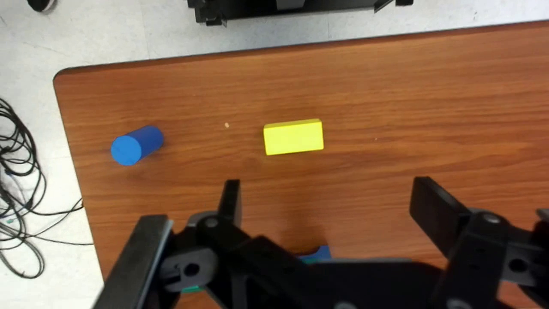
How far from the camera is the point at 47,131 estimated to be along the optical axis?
1160mm

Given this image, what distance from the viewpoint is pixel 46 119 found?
45.17 inches

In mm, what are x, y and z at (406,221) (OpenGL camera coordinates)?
(157, -78, -377)

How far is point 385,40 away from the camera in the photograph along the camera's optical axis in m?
0.33

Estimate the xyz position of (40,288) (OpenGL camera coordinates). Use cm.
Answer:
(-100.5, -56.7, -134.9)

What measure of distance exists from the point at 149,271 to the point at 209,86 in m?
0.28

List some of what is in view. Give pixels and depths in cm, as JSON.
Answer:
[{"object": "blue arch", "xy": [319, 252], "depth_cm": 37.5}]

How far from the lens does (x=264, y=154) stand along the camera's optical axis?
36.3cm

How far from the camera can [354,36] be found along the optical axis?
40.12 inches

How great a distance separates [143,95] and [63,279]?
4.493ft

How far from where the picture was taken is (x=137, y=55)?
107.2cm

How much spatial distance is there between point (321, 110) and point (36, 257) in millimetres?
1494

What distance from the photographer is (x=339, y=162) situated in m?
0.36

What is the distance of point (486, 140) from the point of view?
0.35m

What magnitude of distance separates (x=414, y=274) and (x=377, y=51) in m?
0.29

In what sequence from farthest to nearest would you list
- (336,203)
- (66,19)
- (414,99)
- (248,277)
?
(66,19) > (336,203) > (414,99) > (248,277)

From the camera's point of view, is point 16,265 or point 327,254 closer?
point 327,254

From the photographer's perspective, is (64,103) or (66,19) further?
(66,19)
